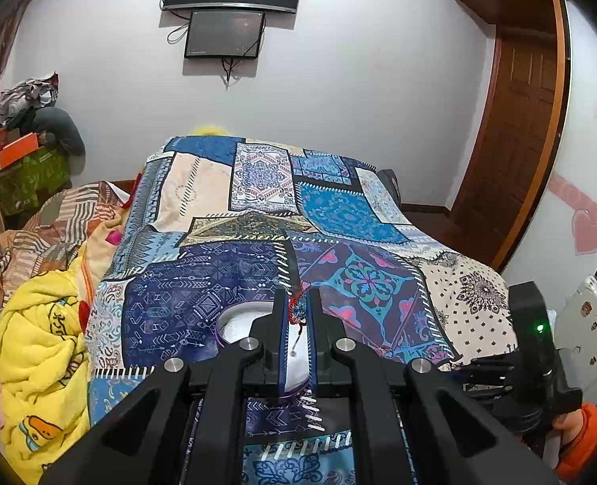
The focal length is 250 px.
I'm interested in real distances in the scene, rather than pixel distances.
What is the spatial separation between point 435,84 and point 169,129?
71.79 inches

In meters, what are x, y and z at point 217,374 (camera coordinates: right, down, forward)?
(-0.025, 0.041, 0.065)

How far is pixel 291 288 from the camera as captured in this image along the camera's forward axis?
28.6cm

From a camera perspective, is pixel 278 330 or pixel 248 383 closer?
pixel 248 383

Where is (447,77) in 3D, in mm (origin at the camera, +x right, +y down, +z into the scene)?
(1128, -1237, 1273)

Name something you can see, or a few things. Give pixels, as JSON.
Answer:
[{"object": "green light", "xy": [539, 328]}, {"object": "yellow blanket", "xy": [43, 337]}, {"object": "orange sleeve", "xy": [584, 433]}]

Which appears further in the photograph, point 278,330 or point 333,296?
point 333,296

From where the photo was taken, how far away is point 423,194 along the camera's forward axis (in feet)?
6.266

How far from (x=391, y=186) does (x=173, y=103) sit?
1459 millimetres

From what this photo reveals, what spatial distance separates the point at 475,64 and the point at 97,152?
2907mm

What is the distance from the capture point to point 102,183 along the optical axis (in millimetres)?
681

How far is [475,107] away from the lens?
1466mm

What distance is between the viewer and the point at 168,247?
31.2cm

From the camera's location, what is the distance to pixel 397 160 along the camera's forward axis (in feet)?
5.392

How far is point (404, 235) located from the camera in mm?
588

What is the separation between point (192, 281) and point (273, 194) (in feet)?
1.298

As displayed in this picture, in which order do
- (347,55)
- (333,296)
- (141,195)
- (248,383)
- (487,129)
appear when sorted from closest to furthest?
(248,383), (333,296), (141,195), (347,55), (487,129)

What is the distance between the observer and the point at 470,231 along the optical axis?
1727 millimetres
